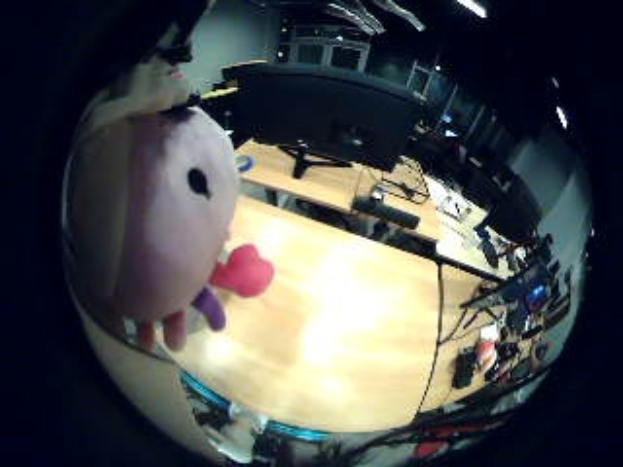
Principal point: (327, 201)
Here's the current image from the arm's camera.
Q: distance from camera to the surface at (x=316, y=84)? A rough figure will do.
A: Approx. 41 cm.
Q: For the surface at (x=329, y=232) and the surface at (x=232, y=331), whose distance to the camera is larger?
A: The surface at (x=329, y=232).
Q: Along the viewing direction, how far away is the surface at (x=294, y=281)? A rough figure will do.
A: Approx. 46 cm.
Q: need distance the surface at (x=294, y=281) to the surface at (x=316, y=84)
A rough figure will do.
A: Approx. 70 cm.
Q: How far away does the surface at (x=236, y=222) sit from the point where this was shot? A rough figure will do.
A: Approx. 55 cm.
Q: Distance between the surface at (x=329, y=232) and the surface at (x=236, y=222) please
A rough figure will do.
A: Approx. 39 cm.
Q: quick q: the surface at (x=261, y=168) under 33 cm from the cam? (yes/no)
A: No.
